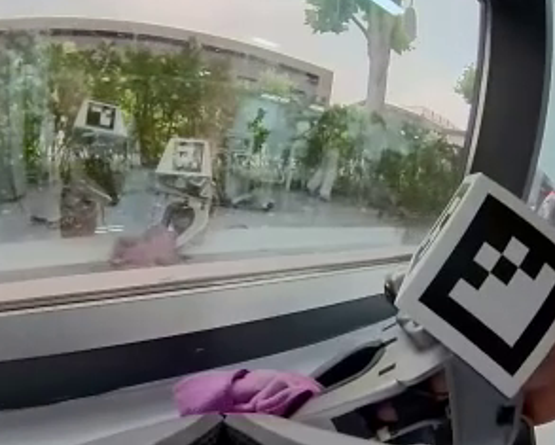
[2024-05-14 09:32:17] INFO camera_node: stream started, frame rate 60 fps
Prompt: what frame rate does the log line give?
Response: the log gives a frame rate of 60 fps.

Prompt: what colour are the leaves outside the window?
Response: the leaves are green.

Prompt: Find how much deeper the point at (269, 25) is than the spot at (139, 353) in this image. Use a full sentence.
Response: The depth of the point at (269, 25) exceeds that of the spot at (139, 353) by 4.0 inches.

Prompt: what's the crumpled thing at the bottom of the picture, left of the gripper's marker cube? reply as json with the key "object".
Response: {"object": "cloth"}

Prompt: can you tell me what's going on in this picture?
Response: a gripper with a black and white marker cube is by a window, with a purple cloth near it and trees and a building outside.

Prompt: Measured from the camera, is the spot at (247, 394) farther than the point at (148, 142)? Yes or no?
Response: No

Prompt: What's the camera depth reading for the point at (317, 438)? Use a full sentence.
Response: The camera sees the point at (317, 438) at a depth of 3.0 inches.

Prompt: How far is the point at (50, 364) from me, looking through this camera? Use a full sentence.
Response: The point at (50, 364) appears at a camera distance of 5.8 inches.

